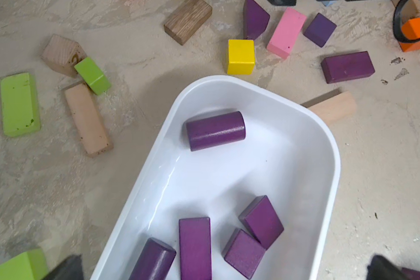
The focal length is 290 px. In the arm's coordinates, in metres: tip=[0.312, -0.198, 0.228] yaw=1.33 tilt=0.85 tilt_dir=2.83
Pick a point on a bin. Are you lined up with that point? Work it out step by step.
Bin: pixel (221, 180)
Spot straight below the gripper: (210, 241)
Gap right in the picture: about 0.009 m
Gap up in the picture: about 0.055 m
Picture right, in the arm's axes = (cos(yaw), sin(yaw)) = (cos(1.33), sin(1.33)) = (0.238, 0.971)
Picture up, in the arm's axes = (-sin(yaw), cos(yaw)) = (-0.971, 0.238)
Move = gap right * picture right + gap up * picture up = 0.009 * (0.238, 0.971) + 0.055 * (-0.971, 0.238) = (-0.051, 0.022) m
Target = tip + move = (0.312, -0.198) + (-0.051, 0.022) = (0.261, -0.176) m
Length of the move = sqrt((-0.051)^2 + 0.022^2) = 0.056 m
Lined up (within 0.02 m)? 0.056 >= 0.02, so no
